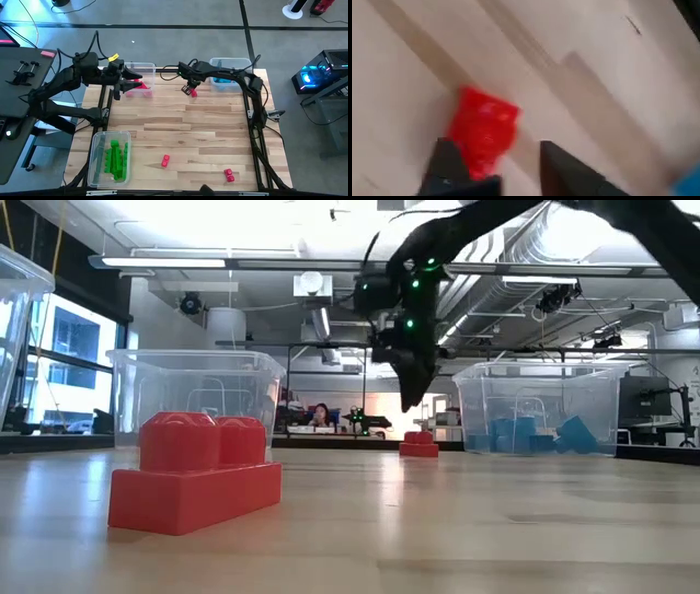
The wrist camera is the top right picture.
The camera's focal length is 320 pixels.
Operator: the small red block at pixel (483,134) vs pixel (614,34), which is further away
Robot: That's pixel (614,34).
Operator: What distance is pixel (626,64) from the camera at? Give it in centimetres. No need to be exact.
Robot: 21 cm or so.
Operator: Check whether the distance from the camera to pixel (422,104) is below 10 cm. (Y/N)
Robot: N.
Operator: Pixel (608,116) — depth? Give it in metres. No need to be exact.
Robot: Depth: 0.21 m.
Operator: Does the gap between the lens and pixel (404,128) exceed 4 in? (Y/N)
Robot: Y.
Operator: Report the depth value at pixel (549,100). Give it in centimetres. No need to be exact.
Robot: Roughly 20 cm from the viewpoint.
